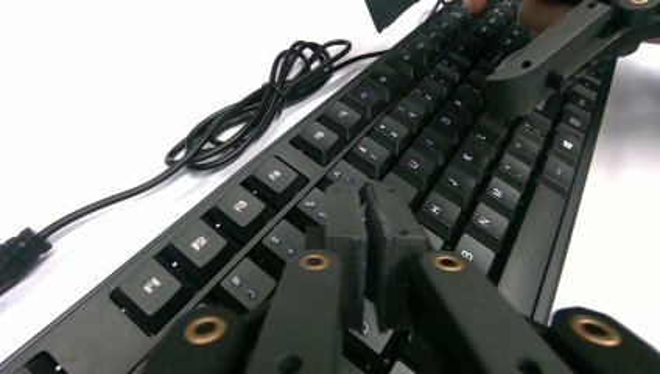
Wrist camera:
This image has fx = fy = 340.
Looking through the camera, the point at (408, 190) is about 0.14 metres away.
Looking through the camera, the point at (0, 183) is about 0.14 metres away.
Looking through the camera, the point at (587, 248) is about 0.16 metres away.
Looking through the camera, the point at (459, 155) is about 0.16 metres away.
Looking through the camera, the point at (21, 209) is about 0.13 metres away.
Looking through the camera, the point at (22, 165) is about 0.14 metres away.
